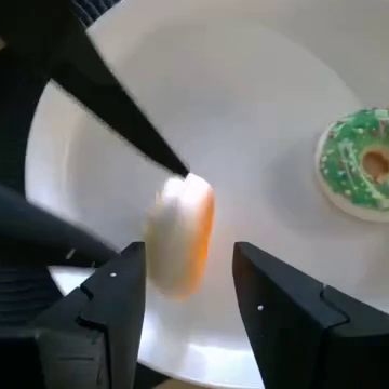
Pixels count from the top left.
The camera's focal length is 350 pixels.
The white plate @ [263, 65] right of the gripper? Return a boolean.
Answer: True
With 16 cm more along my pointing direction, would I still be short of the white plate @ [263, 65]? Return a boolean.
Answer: False
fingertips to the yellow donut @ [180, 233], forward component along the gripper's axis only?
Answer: 0.013 m
